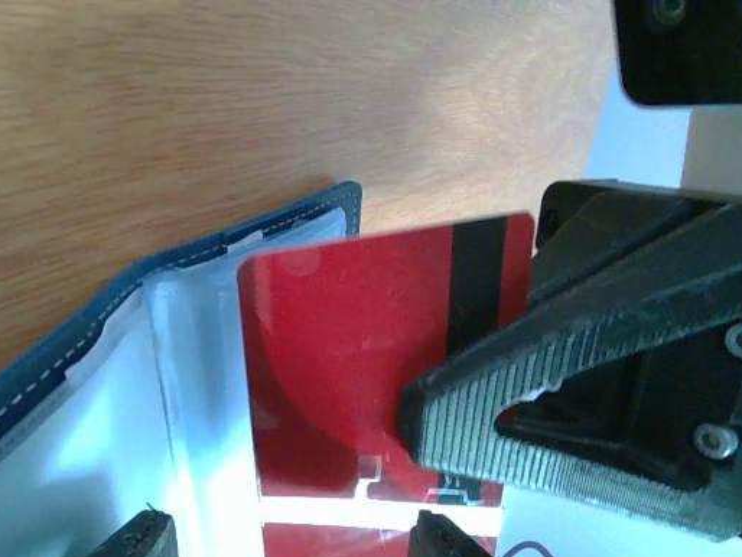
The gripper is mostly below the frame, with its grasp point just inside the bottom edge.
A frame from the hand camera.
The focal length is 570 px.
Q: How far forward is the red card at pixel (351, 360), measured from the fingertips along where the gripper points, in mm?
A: Roughly 10 millimeters ahead of the tips.
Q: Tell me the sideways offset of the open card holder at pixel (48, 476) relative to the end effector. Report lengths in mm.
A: 42 millimeters left, roughly.
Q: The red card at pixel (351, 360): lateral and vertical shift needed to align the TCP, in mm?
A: You'd go 9 millimeters right and 30 millimeters up.
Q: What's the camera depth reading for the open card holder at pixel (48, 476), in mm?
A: Around 97 millimeters.
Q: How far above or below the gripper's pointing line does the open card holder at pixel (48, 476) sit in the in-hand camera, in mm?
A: You need 9 millimeters up.
